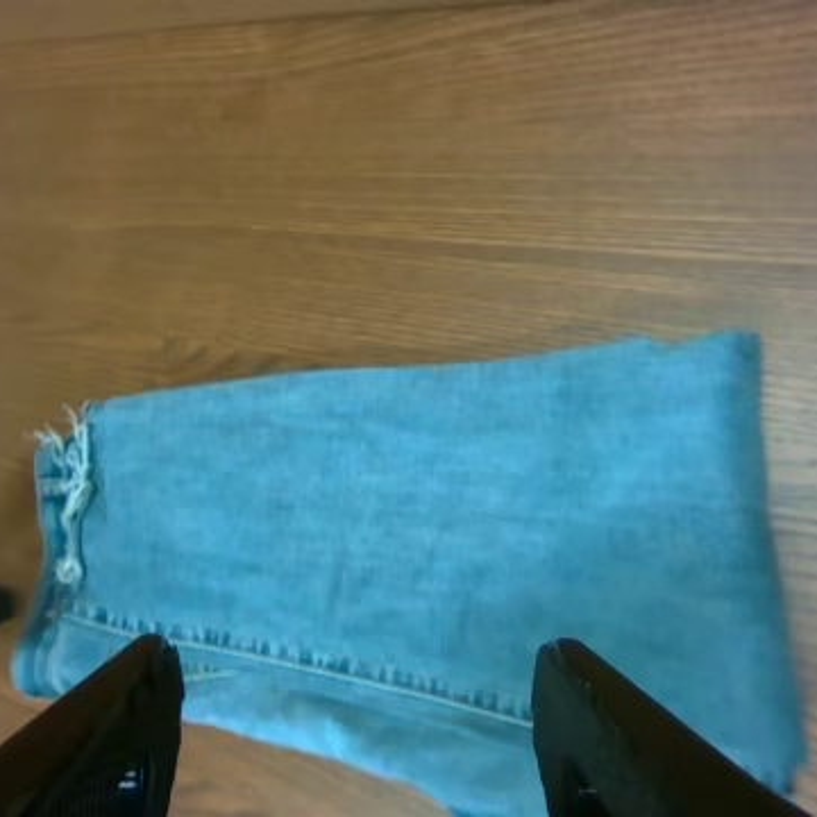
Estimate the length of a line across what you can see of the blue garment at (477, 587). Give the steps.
True size ≈ 46.2 cm
Edge pixels: (26, 632), (771, 558)
Size in pixels = √((771 - 26)² + (632 - 558)²) = 749 px
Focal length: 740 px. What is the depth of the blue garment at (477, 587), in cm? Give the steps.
Depth = focal length · true size / size in pixels = 740 · 46.2 / 749 = 45.6 cm
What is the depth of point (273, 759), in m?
0.463
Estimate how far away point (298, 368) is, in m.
0.502
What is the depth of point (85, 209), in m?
0.621
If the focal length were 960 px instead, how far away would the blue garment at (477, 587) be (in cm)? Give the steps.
Depth = focal length · true size / size in pixels = 960 · 46.2 / 749 = 59.2 cm
